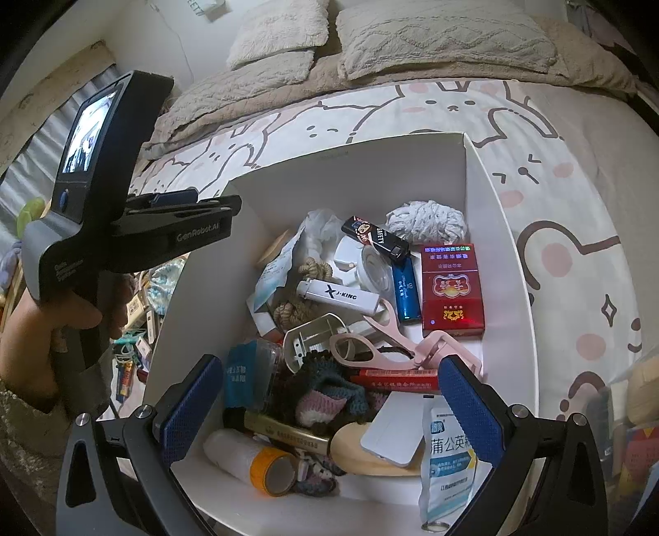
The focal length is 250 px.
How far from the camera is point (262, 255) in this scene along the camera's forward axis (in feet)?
1.038

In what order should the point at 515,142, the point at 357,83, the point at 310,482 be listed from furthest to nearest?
the point at 357,83 > the point at 515,142 > the point at 310,482

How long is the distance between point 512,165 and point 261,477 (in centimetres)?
46.2

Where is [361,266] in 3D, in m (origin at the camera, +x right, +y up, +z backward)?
(0.026, 0.015, -0.223)

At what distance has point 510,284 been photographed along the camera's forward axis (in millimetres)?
123

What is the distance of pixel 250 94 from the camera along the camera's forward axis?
630mm

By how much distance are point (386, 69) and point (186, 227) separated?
70.7 centimetres

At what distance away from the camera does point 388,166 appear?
0.743 ft

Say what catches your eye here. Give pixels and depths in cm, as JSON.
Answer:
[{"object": "white box", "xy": [509, 264], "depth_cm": 12.3}, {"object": "white lighter", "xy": [338, 295], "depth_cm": 22.7}, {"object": "red carton", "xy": [451, 289], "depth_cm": 20.9}]

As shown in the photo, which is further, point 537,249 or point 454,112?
point 454,112

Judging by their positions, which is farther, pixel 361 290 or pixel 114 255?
pixel 361 290

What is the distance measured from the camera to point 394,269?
25.2 centimetres

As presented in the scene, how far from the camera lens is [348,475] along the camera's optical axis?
0.177 meters

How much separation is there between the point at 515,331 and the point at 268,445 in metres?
0.203

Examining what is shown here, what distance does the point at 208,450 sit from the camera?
0.584 feet

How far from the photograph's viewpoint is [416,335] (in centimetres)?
22.3

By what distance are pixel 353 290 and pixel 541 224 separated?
0.797 ft

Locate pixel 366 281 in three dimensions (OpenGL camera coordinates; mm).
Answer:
(30, 2, -222)
